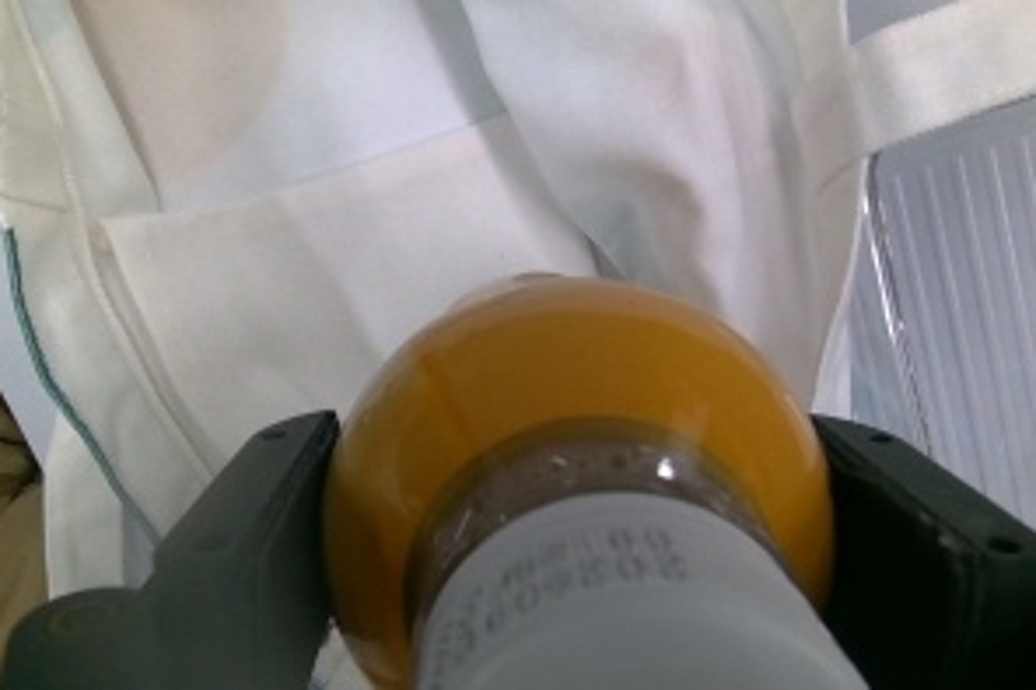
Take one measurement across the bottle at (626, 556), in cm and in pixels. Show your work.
Real size: about 5.8 cm
Edges: (327, 556), (831, 556)
Apparent size = 831 - 327 = 504 px
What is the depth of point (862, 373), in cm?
26.3
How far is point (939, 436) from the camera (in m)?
0.265
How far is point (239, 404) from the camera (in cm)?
23.6
